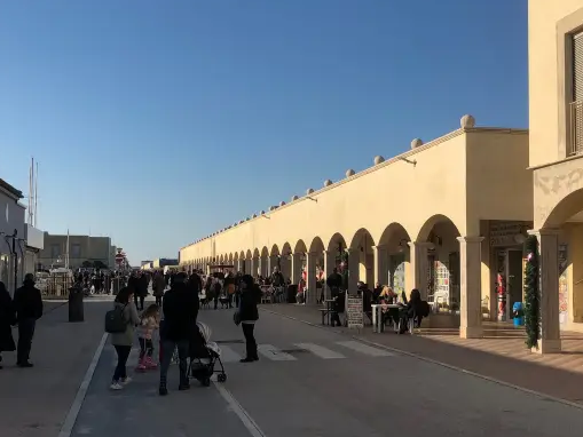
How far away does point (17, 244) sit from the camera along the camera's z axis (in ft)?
115

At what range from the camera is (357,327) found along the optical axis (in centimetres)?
2237

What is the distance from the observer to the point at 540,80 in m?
16.5

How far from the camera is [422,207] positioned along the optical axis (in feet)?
71.2

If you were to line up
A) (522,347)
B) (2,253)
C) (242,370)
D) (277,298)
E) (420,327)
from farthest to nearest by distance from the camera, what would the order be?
(277,298), (2,253), (420,327), (522,347), (242,370)

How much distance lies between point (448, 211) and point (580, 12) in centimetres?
647

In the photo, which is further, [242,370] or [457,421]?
[242,370]

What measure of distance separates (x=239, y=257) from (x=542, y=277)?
45406 mm

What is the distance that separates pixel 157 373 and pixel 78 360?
257cm

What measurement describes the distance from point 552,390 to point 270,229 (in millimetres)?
36179

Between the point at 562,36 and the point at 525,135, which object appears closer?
the point at 562,36

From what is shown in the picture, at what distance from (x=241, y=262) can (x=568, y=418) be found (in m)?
51.9

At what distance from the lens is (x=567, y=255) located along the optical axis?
20984mm

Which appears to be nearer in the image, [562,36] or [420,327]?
[562,36]

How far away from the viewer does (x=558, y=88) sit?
15.7 metres

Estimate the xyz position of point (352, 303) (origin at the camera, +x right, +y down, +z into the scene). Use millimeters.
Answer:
(1817, 2565, 22395)

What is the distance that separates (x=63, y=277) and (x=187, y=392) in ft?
139

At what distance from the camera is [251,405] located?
33.2 ft

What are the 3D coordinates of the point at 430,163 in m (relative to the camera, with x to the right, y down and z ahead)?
(3.92, -1.56, 21.28)

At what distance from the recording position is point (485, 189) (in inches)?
749

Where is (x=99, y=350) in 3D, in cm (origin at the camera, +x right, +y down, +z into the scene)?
(-442, 305, 1710)

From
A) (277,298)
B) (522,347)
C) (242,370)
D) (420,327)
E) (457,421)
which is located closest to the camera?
(457,421)

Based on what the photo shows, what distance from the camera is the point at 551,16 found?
16.1m
